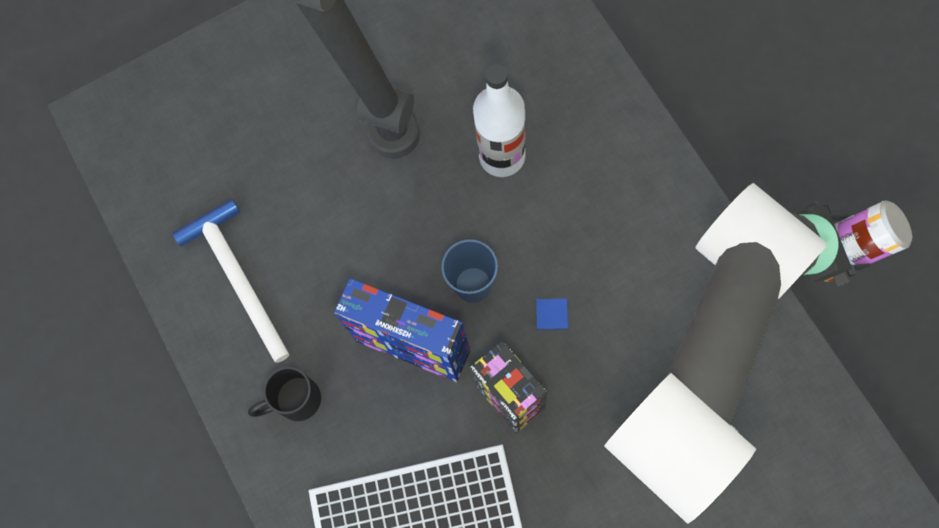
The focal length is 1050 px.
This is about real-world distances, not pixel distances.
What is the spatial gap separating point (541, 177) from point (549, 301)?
20.8 cm

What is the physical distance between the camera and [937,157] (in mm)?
2425

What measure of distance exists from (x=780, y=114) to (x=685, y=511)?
167.6 cm

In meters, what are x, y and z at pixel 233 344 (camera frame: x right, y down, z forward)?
(-0.375, 0.128, 1.667)

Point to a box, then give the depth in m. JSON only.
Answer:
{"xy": [509, 386], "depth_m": 1.453}

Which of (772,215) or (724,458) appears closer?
(724,458)

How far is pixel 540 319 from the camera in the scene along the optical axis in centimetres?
164.7

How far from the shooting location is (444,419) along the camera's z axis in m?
1.615

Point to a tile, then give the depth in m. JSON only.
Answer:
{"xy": [552, 314], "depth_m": 1.648}

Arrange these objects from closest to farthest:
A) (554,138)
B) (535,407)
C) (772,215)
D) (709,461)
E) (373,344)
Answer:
(709,461) < (772,215) < (535,407) < (373,344) < (554,138)

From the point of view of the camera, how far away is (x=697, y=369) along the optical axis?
104.9cm

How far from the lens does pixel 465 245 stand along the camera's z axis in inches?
62.56

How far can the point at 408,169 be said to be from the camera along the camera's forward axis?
5.678 feet

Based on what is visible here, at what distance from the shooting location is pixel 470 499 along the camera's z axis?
1.567m

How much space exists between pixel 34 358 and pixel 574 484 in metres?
1.435

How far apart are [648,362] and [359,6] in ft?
2.569

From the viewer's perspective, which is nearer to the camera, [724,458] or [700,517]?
[724,458]

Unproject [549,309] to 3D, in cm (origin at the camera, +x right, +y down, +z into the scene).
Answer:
(12.6, 7.1, 165.0)

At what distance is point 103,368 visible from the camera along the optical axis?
2.398 metres
